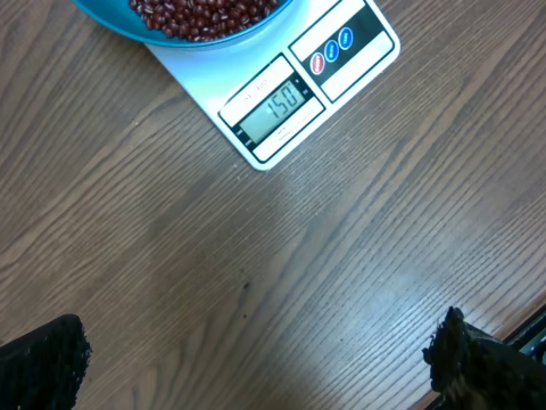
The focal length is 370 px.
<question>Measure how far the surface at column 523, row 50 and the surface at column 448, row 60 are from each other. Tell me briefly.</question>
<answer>It comes to 0.065 m.</answer>
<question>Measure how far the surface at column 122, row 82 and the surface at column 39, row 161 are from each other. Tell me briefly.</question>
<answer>It comes to 0.096 m.</answer>
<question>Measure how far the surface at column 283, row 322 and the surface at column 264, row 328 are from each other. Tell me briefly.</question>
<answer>It comes to 0.018 m.</answer>
